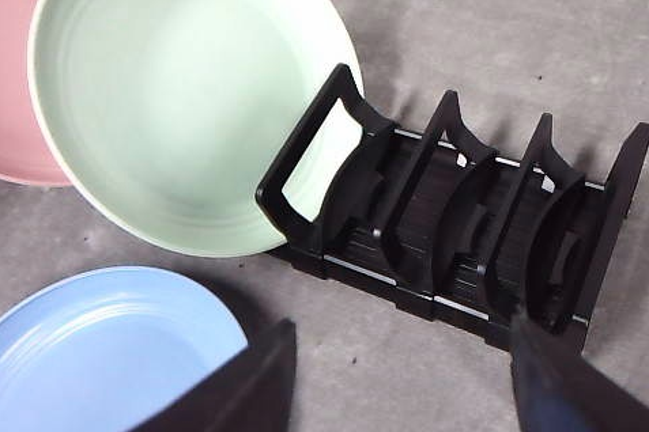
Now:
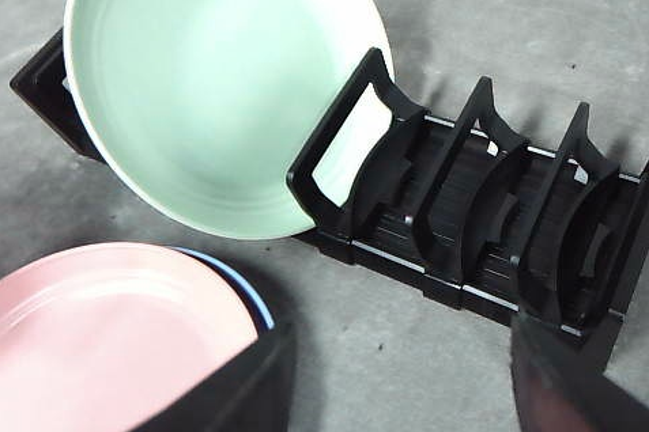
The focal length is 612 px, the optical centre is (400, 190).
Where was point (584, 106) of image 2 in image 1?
[546, 117]
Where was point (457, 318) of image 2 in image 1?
[430, 329]
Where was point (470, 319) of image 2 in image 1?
[442, 330]
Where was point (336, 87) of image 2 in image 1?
[304, 104]
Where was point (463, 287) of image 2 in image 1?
[434, 298]
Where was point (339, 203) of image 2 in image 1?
[310, 218]
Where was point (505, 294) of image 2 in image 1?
[475, 303]
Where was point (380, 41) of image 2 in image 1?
[348, 57]
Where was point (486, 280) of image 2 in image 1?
[457, 290]
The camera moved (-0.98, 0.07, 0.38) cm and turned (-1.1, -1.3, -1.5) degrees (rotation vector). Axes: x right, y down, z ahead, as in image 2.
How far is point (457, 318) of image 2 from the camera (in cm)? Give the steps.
In image 1: (430, 329)
Lens distortion: small
Without the rotation = (430, 329) rotated by (1.1, 1.3, 1.5) degrees = (440, 318)
Disparity in x = 440 - 457 = -17 px
Pixels from centre = 440 - 400 = 40 px
Depth = (focal length * move right - pixels from centre * move ahead) / disparity = (612 * (-0.98) - 40 * 0.38) / (-17) = (-599.76 - 15.2) / (-17) = -614.96 / (-17) = 36.2 cm
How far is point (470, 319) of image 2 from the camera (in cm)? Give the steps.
In image 1: (442, 330)
Lens distortion: small
Without the rotation = (442, 330) rotated by (1.1, 1.3, 1.5) degrees = (452, 319)
Disparity in x = 452 - 470 = -18 px
Pixels from centre = 452 - 400 = 52 px
Depth = (focal length * move right - pixels from centre * move ahead) / disparity = (612 * (-0.98) - 52 * 0.38) / (-18) = (-599.76 - 19.76) / (-18) = -619.52 / (-18) = 34.4 cm
